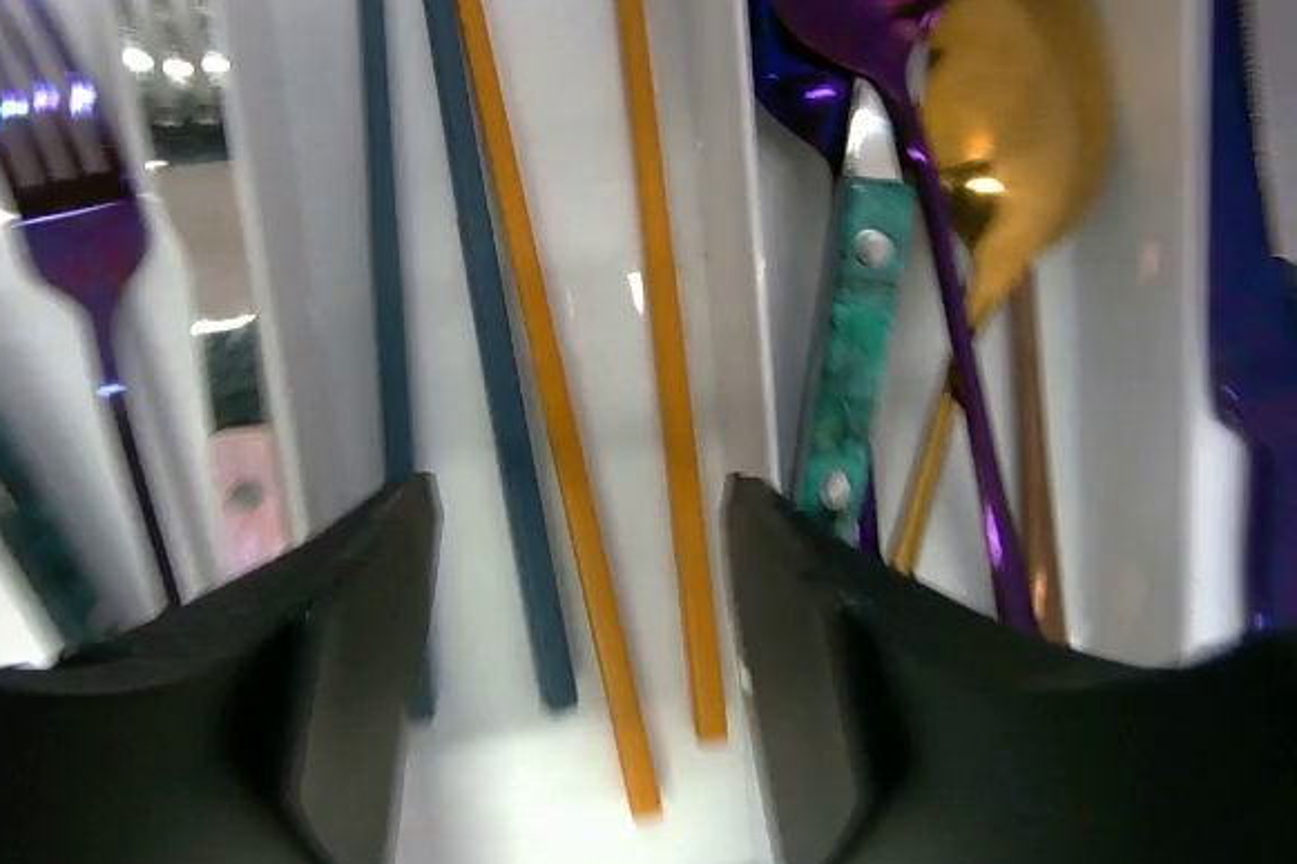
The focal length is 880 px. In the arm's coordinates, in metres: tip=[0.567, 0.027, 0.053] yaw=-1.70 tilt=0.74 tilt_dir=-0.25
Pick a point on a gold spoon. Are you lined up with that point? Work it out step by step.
Gold spoon: at (1019, 85)
Where the gripper would land if lowered vertically: (561, 457)
Error right in the picture: about 0.085 m
Error up in the picture: about 0.070 m
Picture right, in the arm's axes = (cos(yaw), sin(yaw)) = (cos(-1.70), sin(-1.70)) = (-0.129, -0.992)
Picture up, in the arm's axes = (-sin(yaw), cos(yaw)) = (0.992, -0.129)
Move = error right * picture right + error up * picture up = 0.085 * (-0.129, -0.992) + 0.070 * (0.992, -0.129) = (0.058, -0.093) m
New position = tip + move = (0.567, 0.027) + (0.058, -0.093) = (0.625, -0.066) m
Length of the move = sqrt(0.058^2 + (-0.093)^2) = 0.110 m
Lined up (within 0.02 m)? 0.110 >= 0.02, so no
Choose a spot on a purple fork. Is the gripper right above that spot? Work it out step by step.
Purple fork: at (81, 219)
Where the gripper would land if lowered vertically: (561, 457)
Error right in the picture: about -0.089 m
Error up in the picture: about 0.047 m
Picture right, in the arm's axes = (cos(yaw), sin(yaw)) = (cos(-1.70), sin(-1.70)) = (-0.129, -0.992)
Picture up, in the arm's axes = (-sin(yaw), cos(yaw)) = (0.992, -0.129)
Move = error right * picture right + error up * picture up = -0.089 * (-0.129, -0.992) + 0.047 * (0.992, -0.129) = (0.058, 0.082) m
New position = tip + move = (0.567, 0.027) + (0.058, 0.082) = (0.625, 0.109) m
Length of the move = sqrt(0.058^2 + 0.082^2) = 0.100 m
Lined up (within 0.02 m)? 0.100 >= 0.02, so no
